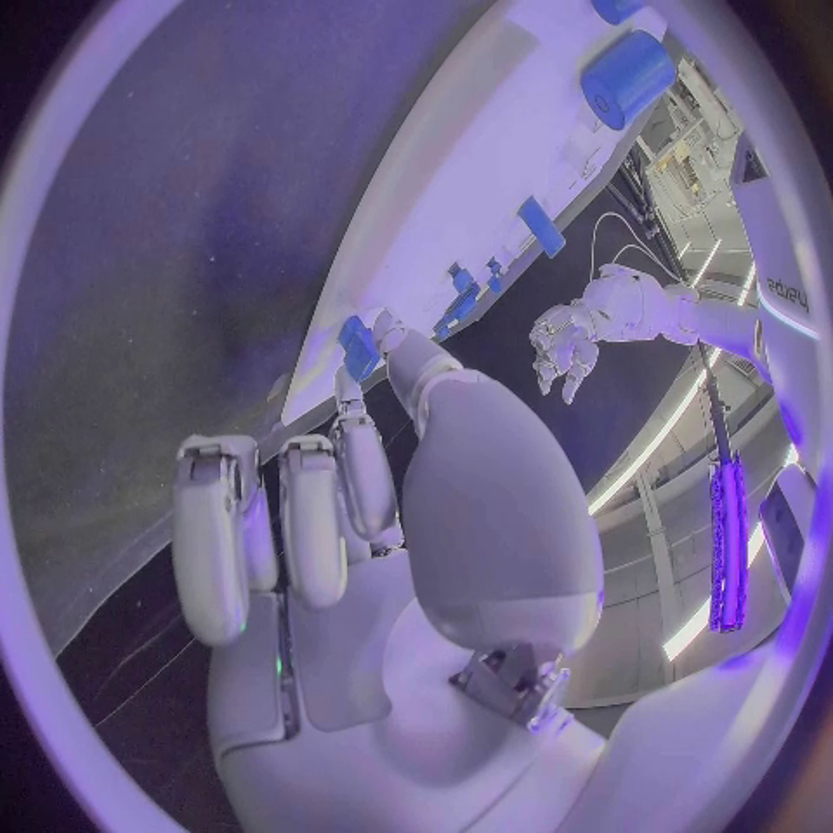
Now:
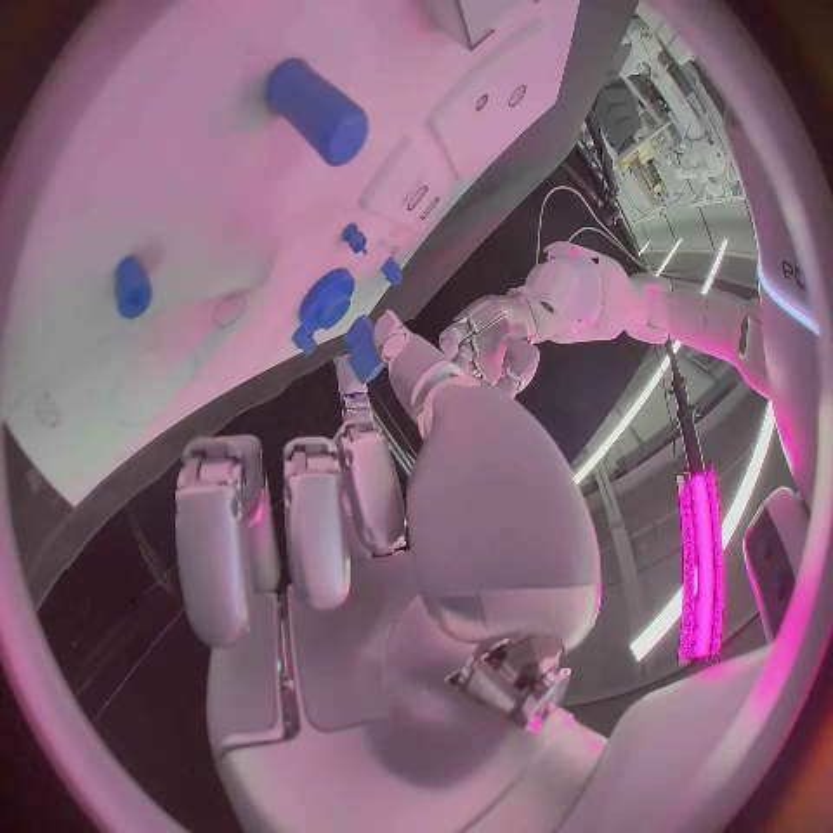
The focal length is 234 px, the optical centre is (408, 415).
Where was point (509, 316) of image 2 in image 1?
[575, 321]
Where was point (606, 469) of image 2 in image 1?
[648, 476]
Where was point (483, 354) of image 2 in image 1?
[558, 350]
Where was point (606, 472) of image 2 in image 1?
[648, 480]
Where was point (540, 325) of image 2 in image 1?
[598, 328]
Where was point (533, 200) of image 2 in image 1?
[586, 223]
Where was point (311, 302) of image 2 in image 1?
[459, 306]
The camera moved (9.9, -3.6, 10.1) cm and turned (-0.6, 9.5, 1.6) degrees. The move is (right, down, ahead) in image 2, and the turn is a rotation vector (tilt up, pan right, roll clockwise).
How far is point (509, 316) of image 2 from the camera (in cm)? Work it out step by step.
Same point in image 1: (575, 321)
Lens distortion: too large to triangulate
Depth by eye ≈ 25.3 cm
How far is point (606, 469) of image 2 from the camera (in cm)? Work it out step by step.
Same point in image 1: (648, 476)
Lens distortion: too large to triangulate
Depth by eye ≈ 224.8 cm
